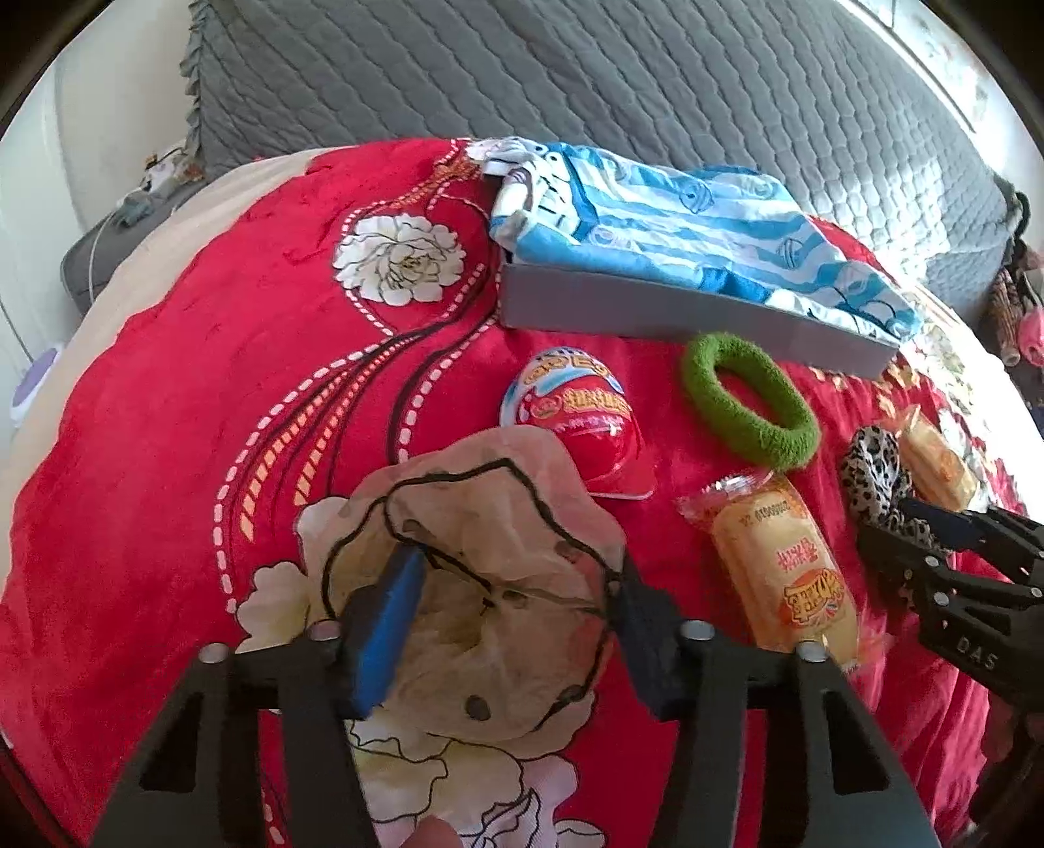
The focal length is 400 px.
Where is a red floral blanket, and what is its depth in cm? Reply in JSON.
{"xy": [196, 392], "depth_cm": 14.4}
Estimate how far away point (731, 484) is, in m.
0.155
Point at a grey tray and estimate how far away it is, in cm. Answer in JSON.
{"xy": [653, 314], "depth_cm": 19.6}
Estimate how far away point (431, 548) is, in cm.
10.3
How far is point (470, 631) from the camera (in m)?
0.098
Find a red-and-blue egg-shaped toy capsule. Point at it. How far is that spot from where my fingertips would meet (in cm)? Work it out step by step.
Where the fingertips would meet: pixel (515, 551), depth ~ 13.1 cm
Red-and-blue egg-shaped toy capsule: pixel (581, 418), depth ~ 13.3 cm
Forward = object depth - fingertip depth = 13.3 - 13.1 = 0.2 cm
Right of the fingertips ~ 2.2 cm
Down from the fingertips ~ -4.4 cm
Straight-line distance = sqrt(forward**2 + right**2 + down**2) = sqrt(0.2**2 + 2.2**2 + (-4.4)**2) = 4.9 cm
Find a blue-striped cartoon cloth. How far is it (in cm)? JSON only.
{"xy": [686, 222], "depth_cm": 31.0}
